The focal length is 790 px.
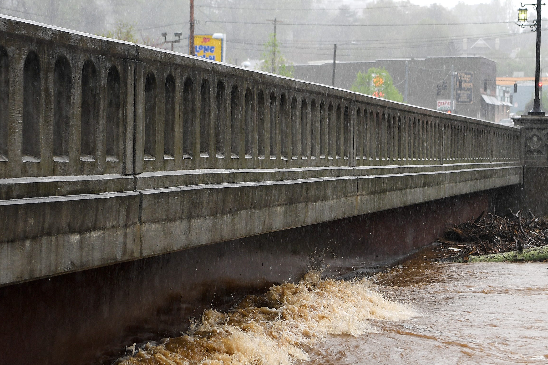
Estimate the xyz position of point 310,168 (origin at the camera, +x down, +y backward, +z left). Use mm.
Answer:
(-148, -8348, -388)

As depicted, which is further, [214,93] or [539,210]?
[539,210]

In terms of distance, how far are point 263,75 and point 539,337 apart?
11.6ft

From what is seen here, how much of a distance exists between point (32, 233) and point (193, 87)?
2.31 m

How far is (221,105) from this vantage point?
682 centimetres

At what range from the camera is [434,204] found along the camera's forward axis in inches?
573

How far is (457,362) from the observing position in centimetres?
635

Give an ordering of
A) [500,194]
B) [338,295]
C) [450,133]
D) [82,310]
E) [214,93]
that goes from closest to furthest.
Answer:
[82,310] < [214,93] < [338,295] < [450,133] < [500,194]

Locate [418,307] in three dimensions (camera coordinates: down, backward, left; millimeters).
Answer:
(1408, -8826, -1635)

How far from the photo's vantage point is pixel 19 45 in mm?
4504

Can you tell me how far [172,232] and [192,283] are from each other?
1049 mm

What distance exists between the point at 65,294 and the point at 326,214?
4.10 m

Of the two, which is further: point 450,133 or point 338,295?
point 450,133

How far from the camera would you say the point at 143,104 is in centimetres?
555

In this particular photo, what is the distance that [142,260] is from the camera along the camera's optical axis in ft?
19.2

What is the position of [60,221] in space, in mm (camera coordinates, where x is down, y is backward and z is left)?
(221, -4499, 1193)

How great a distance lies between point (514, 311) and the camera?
8505mm

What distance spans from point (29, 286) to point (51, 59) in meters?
1.34

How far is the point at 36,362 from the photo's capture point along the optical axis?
15.6 ft

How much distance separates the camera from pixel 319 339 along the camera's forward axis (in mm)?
7027

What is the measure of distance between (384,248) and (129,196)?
23.6ft

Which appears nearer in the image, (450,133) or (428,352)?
(428,352)

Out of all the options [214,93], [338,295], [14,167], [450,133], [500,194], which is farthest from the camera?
[500,194]
